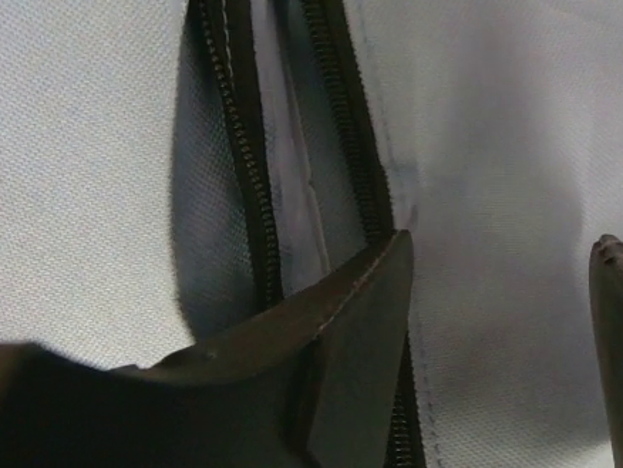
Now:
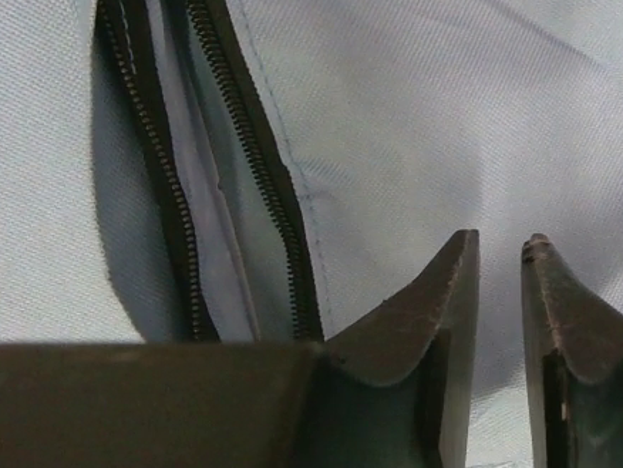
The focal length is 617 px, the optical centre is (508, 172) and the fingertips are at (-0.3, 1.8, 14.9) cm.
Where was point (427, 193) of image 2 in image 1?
[529, 204]
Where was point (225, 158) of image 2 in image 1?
[319, 152]
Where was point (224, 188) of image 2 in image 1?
[315, 184]
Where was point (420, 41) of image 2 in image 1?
[545, 36]
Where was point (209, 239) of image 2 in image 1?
[297, 245]
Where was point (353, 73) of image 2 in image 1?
[466, 67]
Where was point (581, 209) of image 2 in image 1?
out of view
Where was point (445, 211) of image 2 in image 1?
[548, 226]
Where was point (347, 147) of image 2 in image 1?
[450, 149]
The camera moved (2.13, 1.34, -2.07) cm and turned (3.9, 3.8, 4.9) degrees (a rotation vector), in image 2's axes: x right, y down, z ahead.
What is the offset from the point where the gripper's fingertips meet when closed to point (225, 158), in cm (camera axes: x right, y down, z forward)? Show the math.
In image 1: (319, 152)
Lens distortion: small
Without the rotation = (319, 152) rotated by (-3.9, -3.8, -4.9) degrees = (274, 212)
Disparity in y = 212 - 158 = 54 px
Pixels from centre = 212 - 172 = 40 px
Depth = (focal length · move down - pixels from centre · move ahead) / disparity = (617 · 1.34 - 40 · (-2.07)) / 54 = (826.78 - (-82.8)) / 54 = 909.58 / 54 = 16.8 cm
Right of the camera = (x - centre x) · depth / focal length = (225 - 508) · 16.8 / 617 = -7.7 cm
Down from the camera = (y - centre y) · depth / focal length = (158 - 172) · 16.8 / 617 = -0.4 cm
Offset = (right, down, depth) - fingertips = (-7.7, -0.4, 16.8) - (-0.3, 1.8, 14.9) = (-7.4, -2.2, 1.9) cm
Between the fingers? no
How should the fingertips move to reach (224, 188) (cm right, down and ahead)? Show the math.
In image 1: (315, 184)
Lens distortion: small
Without the rotation = (315, 184) rotated by (-3.9, -3.8, -4.9) degrees = (272, 246)
Disparity in y = 246 - 188 = 58 px
Pixels from centre = 246 - 172 = 74 px
Depth = (focal length · move down - pixels from centre · move ahead) / disparity = (617 · 1.34 - 74 · (-2.07)) / 58 = (826.78 - (-153.18)) / 58 = 979.96 / 58 = 16.9 cm
Right of the camera = (x - centre x) · depth / focal length = (224 - 508) · 16.9 / 617 = -7.8 cm
Down from the camera = (y - centre y) · depth / focal length = (188 - 172) · 16.9 / 617 = 0.4 cm
Offset = (right, down, depth) - fingertips = (-7.8, 0.4, 16.9) - (-0.3, 1.8, 14.9) = (-7.5, -1.4, 2.0) cm
Between the fingers? no
